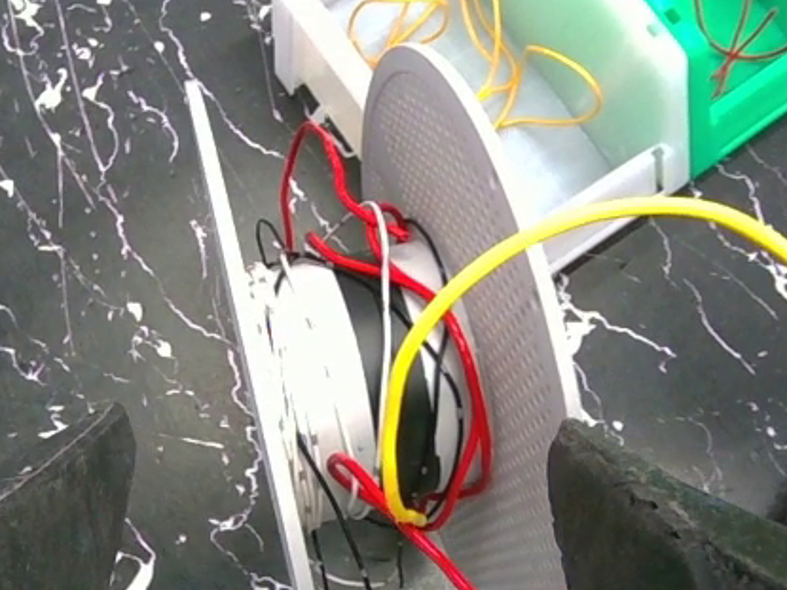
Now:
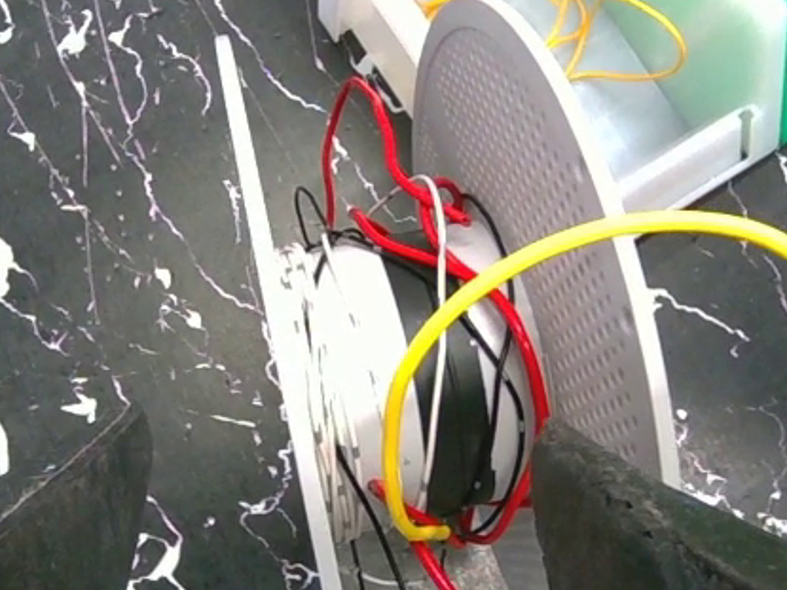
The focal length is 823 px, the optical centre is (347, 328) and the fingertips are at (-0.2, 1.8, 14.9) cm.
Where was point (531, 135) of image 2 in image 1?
[461, 161]
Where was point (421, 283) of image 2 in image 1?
[369, 292]
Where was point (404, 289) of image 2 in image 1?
[354, 297]
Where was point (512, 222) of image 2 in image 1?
[450, 240]
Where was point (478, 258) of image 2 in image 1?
[419, 270]
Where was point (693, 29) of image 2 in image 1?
[607, 78]
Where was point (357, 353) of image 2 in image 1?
[314, 352]
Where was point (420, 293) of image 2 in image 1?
[367, 300]
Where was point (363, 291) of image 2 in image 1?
[318, 302]
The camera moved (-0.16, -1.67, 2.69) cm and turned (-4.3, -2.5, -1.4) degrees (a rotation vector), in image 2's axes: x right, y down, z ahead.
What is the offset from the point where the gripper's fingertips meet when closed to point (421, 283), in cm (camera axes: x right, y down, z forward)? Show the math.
In image 1: (369, 292)
Lens distortion: small
Corrected for the turn = (369, 292) rotated by (4.3, 2.5, 1.4) degrees = (407, 231)
Parallax in y = 231 - 283 = -52 px
Pixels from centre = 231 - 328 = -97 px
Depth = (focal length * move down - pixels from centre * move ahead) / parallax = (823 * (-1.67) - (-97) * 2.69) / (-52) = (-1374.41 - (-260.93)) / (-52) = -1113.48 / (-52) = 21.4 cm
Right of the camera = (x - centre x) * depth / focal length = (421 - 347) * 21.4 / 823 = 1.9 cm
Down from the camera = (y - centre y) * depth / focal length = (283 - 328) * 21.4 / 823 = -1.2 cm
From the fingertips = (right, down, depth) - fingertips = (1.9, -1.2, 21.4) - (-0.2, 1.8, 14.9) = (2.1, -3.0, 6.5) cm
If I closed now, would that point be between the fingertips? no
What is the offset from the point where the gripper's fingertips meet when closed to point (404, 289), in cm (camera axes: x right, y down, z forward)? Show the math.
In image 1: (354, 297)
Lens distortion: small
Corrected for the turn = (354, 297) rotated by (4.3, 2.5, 1.4) degrees = (392, 235)
Parallax in y = 235 - 289 = -54 px
Pixels from centre = 235 - 328 = -93 px
Depth = (focal length * move down - pixels from centre * move ahead) / parallax = (823 * (-1.67) - (-93) * 2.69) / (-54) = (-1374.41 - (-250.17)) / (-54) = -1124.24 / (-54) = 20.8 cm
Right of the camera = (x - centre x) * depth / focal length = (404 - 347) * 20.8 / 823 = 1.4 cm
Down from the camera = (y - centre y) * depth / focal length = (289 - 328) * 20.8 / 823 = -1.0 cm
From the fingertips = (right, down, depth) - fingertips = (1.4, -1.0, 20.8) - (-0.2, 1.8, 14.9) = (1.6, -2.8, 5.9) cm
If I closed now, would that point be between the fingertips? no
